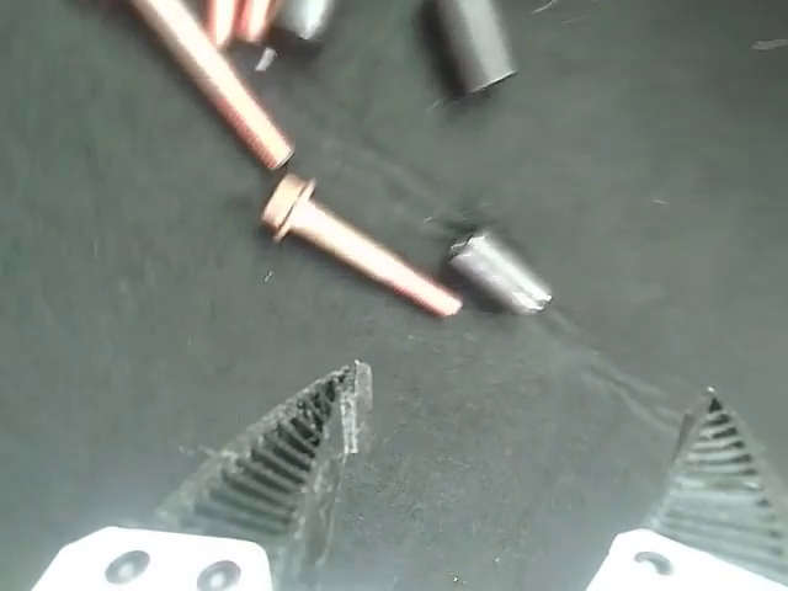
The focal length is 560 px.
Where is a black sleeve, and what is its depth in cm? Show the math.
Position in the image: (499, 273)
Opposite edges: (459, 240), (543, 309)
Apparent span = √((543 − 459)² + (309 − 240)²) = 109 px
Actual span ≈ 4.2 cm
Distance = focal length × actual span ÷ apparent span = 560 × 4.2 ÷ 109 = 21.6 cm
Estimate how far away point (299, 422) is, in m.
0.14
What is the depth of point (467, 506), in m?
0.23
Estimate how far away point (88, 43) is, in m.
0.17
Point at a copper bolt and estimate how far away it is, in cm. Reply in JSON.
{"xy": [357, 246], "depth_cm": 19.3}
